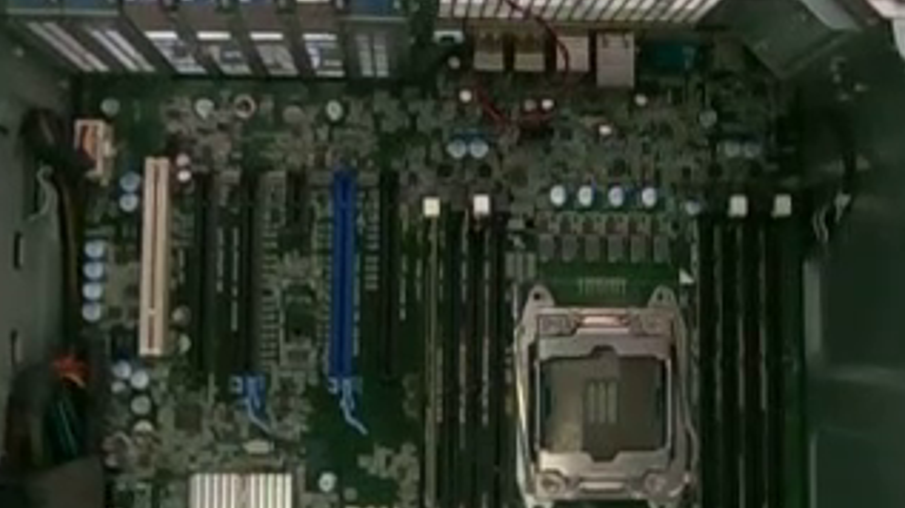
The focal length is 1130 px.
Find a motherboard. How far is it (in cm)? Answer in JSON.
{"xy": [446, 332], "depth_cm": 50.2}
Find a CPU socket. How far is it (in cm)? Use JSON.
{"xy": [603, 375], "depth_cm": 50.2}
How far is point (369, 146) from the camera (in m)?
0.51
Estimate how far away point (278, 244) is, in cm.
50.4
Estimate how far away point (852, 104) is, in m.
0.46
